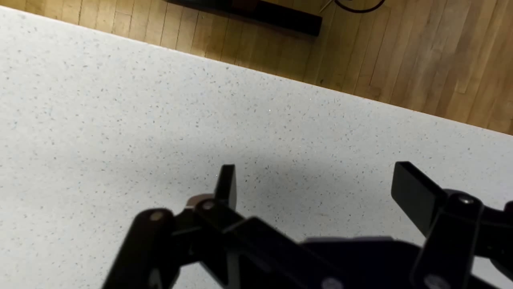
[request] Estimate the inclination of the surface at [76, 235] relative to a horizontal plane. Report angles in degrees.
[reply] 0 deg
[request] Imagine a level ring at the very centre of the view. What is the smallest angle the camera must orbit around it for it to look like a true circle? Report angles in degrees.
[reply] 14 deg
